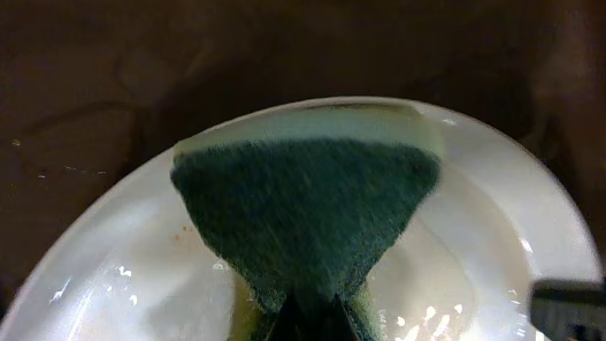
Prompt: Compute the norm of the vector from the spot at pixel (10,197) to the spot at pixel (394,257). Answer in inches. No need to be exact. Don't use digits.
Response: four inches

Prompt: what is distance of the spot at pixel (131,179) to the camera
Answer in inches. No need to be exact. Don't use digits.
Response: four inches

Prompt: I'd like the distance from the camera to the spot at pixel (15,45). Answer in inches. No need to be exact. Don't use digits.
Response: four inches

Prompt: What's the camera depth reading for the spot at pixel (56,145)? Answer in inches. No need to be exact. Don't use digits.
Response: four inches

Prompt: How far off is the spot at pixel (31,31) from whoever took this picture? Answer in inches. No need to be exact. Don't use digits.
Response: four inches

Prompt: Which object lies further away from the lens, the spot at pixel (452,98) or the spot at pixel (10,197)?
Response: the spot at pixel (452,98)

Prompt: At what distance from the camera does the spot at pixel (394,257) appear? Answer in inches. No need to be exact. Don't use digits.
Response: five inches

